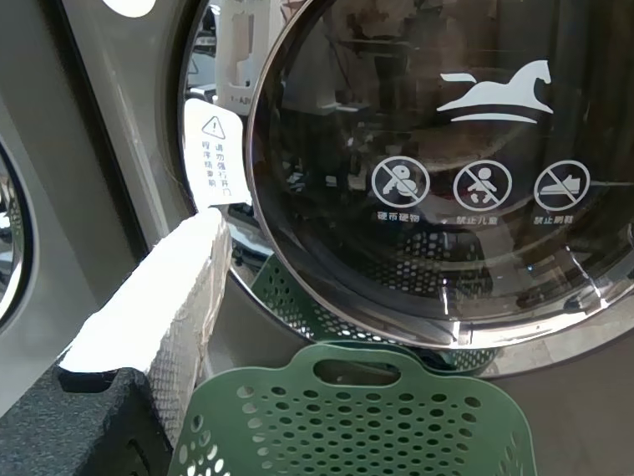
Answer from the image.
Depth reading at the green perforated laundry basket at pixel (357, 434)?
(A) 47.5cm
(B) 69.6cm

(B)

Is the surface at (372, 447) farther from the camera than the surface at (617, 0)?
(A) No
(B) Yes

(B)

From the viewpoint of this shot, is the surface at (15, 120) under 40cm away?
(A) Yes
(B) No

(B)

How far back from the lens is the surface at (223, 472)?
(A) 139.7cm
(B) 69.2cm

(B)

